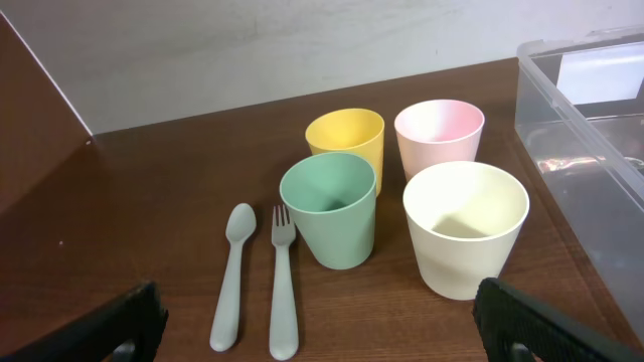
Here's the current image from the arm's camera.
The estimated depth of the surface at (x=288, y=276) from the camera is 29.5 centimetres.
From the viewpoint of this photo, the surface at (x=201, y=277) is 32.2 centimetres away.
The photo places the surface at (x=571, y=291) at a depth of 23.7 centimetres.
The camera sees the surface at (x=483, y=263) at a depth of 20.4 centimetres.
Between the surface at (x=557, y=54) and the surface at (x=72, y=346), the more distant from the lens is the surface at (x=557, y=54).
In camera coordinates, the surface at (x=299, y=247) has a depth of 32.5 centimetres.
